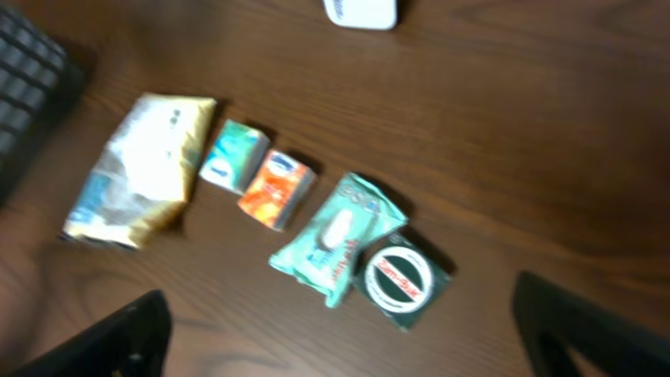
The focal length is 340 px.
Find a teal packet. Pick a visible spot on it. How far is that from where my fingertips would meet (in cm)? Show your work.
Where the fingertips would meet: at (331, 311), depth ~ 9.5 cm
Teal packet: at (359, 216), depth ~ 31.5 cm
Ahead = object depth - fingertip depth = 31.5 - 9.5 = 22.0 cm
Right of the fingertips ~ 2.6 cm
Down from the fingertips ~ -0.8 cm
Total distance = sqrt(ahead**2 + right**2 + down**2) = sqrt(22.0**2 + 2.6**2 + (-0.8)**2) = 22.2 cm
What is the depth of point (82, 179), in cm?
47.0
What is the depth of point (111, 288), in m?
0.402
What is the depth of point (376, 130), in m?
0.371
